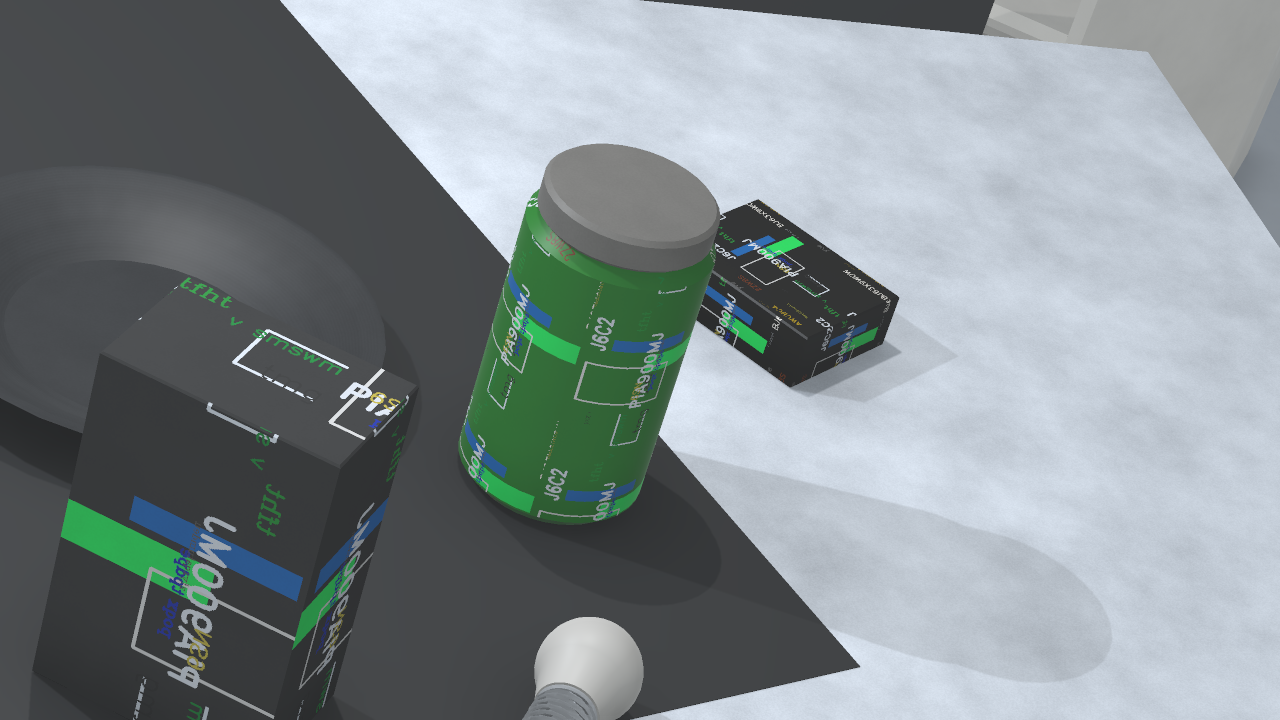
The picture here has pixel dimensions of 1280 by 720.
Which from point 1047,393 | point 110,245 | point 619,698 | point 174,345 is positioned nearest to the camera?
point 174,345

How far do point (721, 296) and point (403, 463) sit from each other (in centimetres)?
20.2

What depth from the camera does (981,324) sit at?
1.658 metres

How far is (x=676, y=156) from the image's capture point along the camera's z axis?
171.2 cm

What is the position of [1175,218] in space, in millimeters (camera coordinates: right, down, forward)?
(275, -73, 1792)

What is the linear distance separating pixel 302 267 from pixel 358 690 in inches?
10.09

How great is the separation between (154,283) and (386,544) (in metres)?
0.181

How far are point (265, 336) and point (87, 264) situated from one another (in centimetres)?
28.4

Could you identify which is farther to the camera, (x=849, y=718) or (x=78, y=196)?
(x=78, y=196)

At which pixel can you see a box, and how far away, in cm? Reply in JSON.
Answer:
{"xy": [790, 297], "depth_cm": 157.9}

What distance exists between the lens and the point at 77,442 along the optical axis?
1.403m

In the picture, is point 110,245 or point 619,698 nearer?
point 619,698

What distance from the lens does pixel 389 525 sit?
141.2 cm

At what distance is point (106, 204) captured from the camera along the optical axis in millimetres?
1519

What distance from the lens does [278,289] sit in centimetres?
151.0

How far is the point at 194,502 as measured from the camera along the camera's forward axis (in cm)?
121.8

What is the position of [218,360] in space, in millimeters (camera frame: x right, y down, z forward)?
(-147, 0, 1217)

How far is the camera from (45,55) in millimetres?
1635
